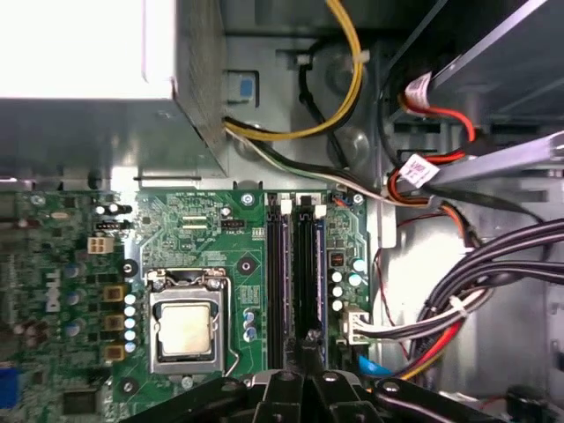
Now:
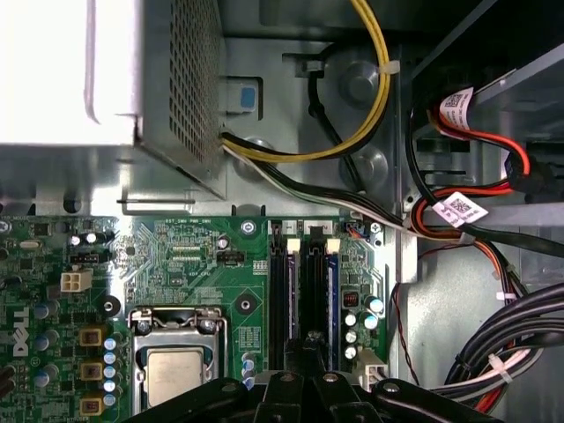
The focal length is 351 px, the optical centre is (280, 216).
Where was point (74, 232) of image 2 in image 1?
[98, 204]
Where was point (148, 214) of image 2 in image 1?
[161, 189]
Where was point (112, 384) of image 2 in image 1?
[132, 334]
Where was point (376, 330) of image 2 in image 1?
[360, 287]
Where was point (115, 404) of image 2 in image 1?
[135, 351]
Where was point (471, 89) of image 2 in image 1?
[429, 74]
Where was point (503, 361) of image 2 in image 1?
[461, 300]
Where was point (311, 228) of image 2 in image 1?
[301, 197]
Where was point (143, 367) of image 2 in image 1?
[158, 320]
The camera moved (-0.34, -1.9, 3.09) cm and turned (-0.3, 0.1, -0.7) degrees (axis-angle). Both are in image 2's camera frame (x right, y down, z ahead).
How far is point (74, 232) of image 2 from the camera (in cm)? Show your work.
Same point in image 1: (98, 204)
Lens distortion: small
Without the rotation = (98, 204) rotated by (0.3, -0.1, 0.7) degrees = (97, 200)
Shift in y = 200 - 232 = -32 px
Pixels from centre = 200 - 216 = -16 px
Depth = (focal length × move down - pixels from centre × move ahead) / shift = (351 × (-1.9) - (-16) × 3.09) / (-32) = (-666.9 - (-49.44)) / (-32) = -617.46 / (-32) = 19.3 cm
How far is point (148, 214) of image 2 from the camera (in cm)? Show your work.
Same point in image 1: (161, 189)
Lens distortion: small
Without the rotation = (161, 189) rotated by (0.3, -0.1, 0.7) degrees = (161, 186)
Shift in y = 186 - 214 = -28 px
Pixels from centre = 186 - 216 = -30 px
Depth = (focal length × move down - pixels from centre × move ahead) / shift = (351 × (-1.9) - (-30) × 3.09) / (-28) = (-666.9 - (-92.7)) / (-28) = -574.2 / (-28) = 20.5 cm
